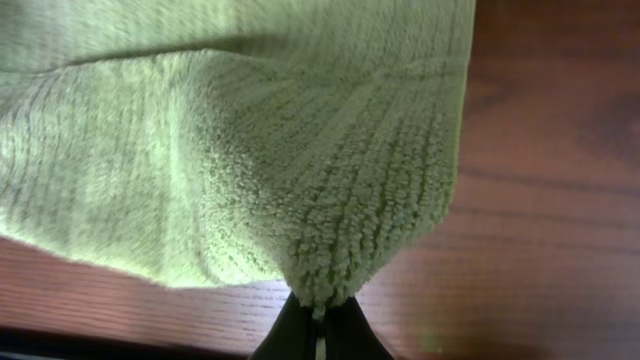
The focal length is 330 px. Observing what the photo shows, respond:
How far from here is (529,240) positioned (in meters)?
0.195

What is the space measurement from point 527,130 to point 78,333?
1.245 ft

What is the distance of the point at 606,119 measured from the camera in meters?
0.172

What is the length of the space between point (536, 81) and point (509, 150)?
3.9cm

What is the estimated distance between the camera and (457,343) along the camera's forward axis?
220 mm

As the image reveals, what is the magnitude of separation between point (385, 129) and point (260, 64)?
3.12 inches

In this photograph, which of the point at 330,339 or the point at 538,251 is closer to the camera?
the point at 330,339

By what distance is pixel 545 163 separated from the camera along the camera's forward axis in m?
0.183

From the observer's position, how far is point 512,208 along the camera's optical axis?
19.2 centimetres

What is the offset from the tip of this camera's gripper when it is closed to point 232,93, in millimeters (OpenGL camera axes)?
(-45, 81, -80)

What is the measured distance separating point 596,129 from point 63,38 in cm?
31.2

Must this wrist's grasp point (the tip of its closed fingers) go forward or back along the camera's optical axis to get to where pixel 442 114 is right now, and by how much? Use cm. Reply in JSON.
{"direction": "forward", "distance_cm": 7.1}

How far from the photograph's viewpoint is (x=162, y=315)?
0.853 ft

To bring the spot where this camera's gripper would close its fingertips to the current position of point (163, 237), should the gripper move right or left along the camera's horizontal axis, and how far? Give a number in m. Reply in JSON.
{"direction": "left", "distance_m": 0.091}

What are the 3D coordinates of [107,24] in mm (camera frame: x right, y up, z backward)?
(-125, 92, -191)

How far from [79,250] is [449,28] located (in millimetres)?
256

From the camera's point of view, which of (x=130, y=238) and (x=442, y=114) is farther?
(x=130, y=238)

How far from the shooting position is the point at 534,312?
205mm

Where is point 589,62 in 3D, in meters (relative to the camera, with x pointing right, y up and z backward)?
(0.141, 0.060, -0.167)

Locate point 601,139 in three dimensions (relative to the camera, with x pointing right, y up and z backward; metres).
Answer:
(0.155, 0.021, -0.175)

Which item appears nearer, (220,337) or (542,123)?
(542,123)

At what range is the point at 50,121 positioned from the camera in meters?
0.199

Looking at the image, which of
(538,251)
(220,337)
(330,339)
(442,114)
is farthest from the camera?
(220,337)

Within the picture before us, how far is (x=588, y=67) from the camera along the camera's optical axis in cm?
16.7

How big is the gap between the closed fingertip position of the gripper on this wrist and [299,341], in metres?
0.034

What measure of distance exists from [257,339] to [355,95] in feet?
0.645

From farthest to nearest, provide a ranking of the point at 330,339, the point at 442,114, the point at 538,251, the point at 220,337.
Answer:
the point at 220,337 → the point at 538,251 → the point at 442,114 → the point at 330,339
